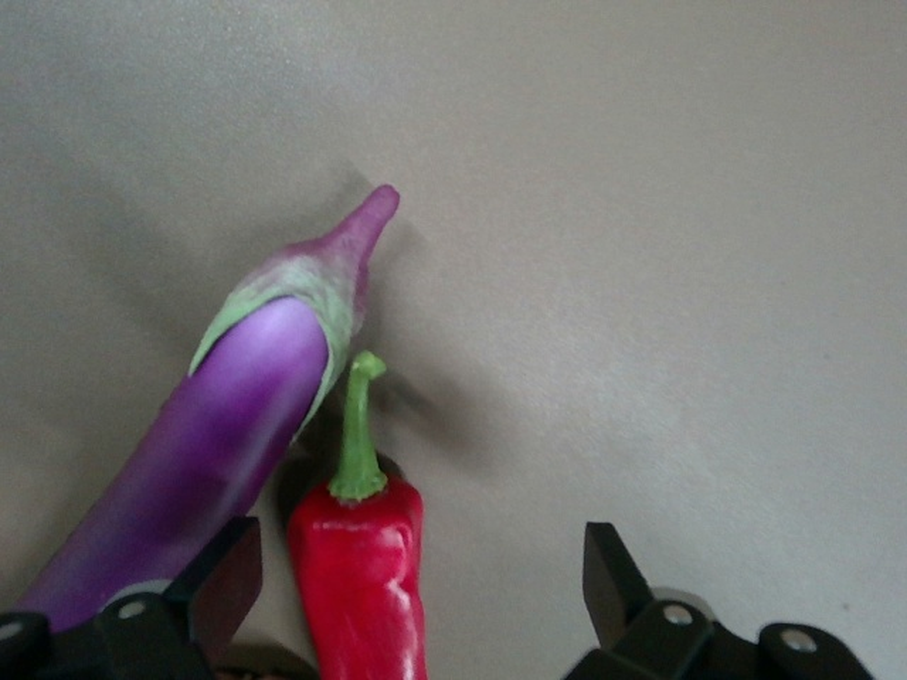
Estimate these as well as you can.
If the red chili pepper at [362, 581] and the eggplant swapped places, which one would move leftward in the picture, the red chili pepper at [362, 581] or the eggplant?
A. the red chili pepper
B. the eggplant
Answer:
A. the red chili pepper
To grab the eggplant from the side while staying clear of the red chili pepper at [362, 581], approach from its left or right side, camera's view?
A. left
B. right
Answer:
A. left
